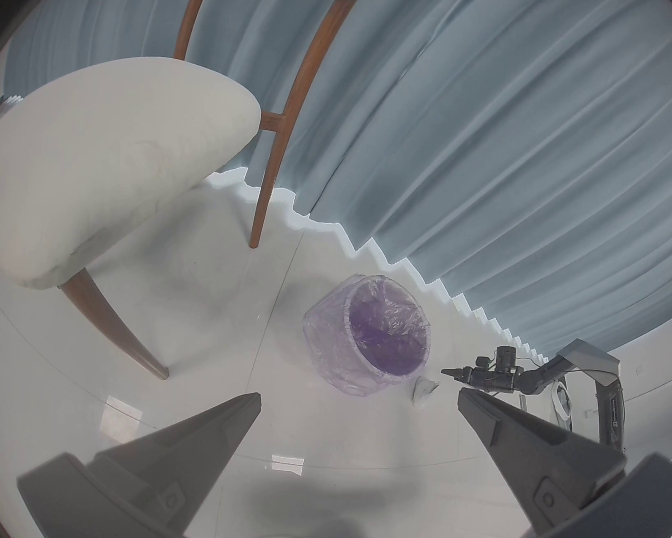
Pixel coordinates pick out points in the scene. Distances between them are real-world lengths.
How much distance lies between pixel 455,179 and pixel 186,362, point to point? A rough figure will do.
90 centimeters.
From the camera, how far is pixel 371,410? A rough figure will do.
54 centimeters.
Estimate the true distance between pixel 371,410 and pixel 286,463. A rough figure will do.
28 centimeters.
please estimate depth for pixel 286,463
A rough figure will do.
37 centimeters.
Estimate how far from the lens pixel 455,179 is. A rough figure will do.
59 centimeters.
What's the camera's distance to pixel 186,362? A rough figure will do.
41 centimeters.
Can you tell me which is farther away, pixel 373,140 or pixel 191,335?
Pixel 373,140.
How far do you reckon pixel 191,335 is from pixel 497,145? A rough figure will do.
96 centimeters.
